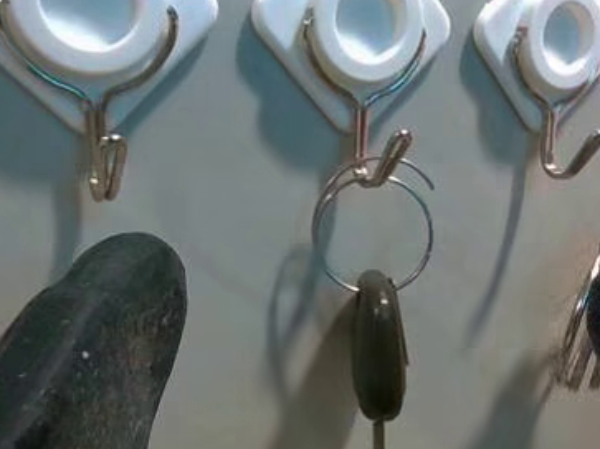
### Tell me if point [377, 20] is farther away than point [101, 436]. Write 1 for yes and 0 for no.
1

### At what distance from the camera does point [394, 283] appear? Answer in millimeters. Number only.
180

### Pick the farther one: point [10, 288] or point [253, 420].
point [253, 420]

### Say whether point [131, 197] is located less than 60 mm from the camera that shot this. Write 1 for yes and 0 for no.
0

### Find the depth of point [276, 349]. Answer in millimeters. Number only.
169

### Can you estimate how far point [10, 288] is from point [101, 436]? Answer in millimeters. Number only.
79

